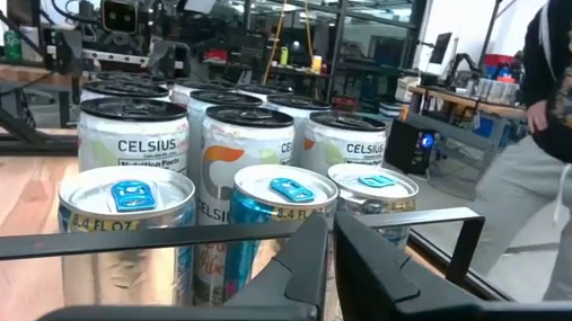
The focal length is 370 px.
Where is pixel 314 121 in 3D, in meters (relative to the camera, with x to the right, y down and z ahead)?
(0.018, -0.024, 0.228)

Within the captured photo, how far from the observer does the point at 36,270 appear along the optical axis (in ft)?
1.071

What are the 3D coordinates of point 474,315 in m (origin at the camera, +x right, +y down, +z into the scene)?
(0.019, 0.016, 0.035)

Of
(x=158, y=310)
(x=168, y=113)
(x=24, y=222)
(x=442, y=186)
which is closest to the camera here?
(x=158, y=310)

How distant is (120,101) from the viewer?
203 mm

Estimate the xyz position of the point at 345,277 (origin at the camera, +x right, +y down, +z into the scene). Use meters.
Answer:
(0.014, 0.028, 0.087)

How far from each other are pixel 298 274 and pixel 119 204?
0.109 meters

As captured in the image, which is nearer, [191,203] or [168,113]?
[191,203]

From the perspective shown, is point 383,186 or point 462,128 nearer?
point 383,186

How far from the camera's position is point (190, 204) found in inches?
6.61

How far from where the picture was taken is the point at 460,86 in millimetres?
3596

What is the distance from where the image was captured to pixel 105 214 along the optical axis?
0.472 feet

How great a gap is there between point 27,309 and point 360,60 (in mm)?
4523

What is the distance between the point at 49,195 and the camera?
1.478 feet

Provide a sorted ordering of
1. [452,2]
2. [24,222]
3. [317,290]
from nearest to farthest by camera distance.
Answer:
[317,290]
[24,222]
[452,2]

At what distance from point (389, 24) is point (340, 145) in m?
4.657

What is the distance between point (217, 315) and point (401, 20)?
4909 millimetres

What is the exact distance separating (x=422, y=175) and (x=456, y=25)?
196.2cm

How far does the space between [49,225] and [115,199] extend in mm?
302

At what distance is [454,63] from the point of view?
367.7cm

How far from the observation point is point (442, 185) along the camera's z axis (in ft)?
10.198

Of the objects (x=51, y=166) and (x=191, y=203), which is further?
(x=51, y=166)

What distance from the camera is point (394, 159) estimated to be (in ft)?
12.066
